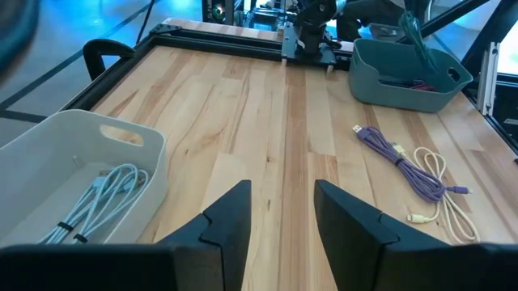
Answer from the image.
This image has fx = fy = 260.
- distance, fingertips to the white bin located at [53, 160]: 0.317 meters
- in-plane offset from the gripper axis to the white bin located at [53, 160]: left by 0.253 meters, then down by 0.061 meters
